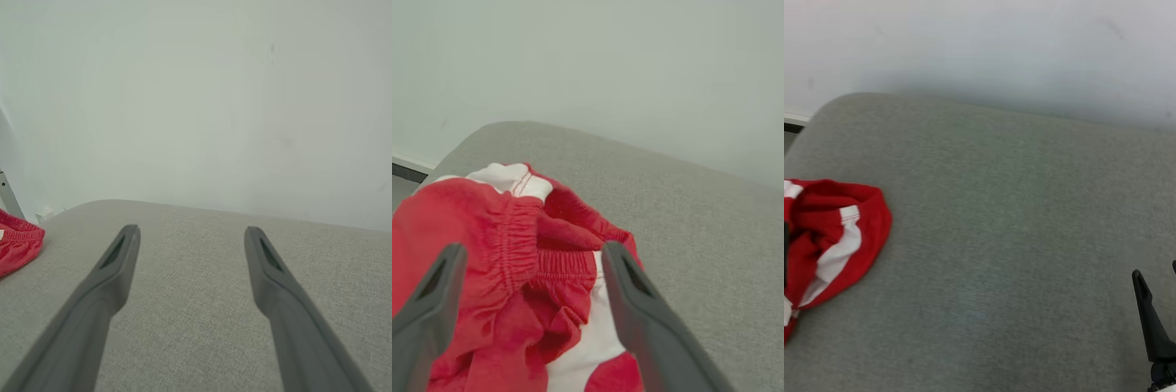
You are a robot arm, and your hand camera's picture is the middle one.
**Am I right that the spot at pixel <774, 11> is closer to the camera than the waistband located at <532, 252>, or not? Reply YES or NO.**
NO.

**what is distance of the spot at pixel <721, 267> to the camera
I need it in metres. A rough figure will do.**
0.30

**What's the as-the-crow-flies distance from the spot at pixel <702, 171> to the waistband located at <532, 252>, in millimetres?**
329

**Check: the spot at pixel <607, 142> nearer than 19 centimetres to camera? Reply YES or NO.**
NO.

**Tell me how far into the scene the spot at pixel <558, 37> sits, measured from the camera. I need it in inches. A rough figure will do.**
21

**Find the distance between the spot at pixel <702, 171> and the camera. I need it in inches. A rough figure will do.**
17

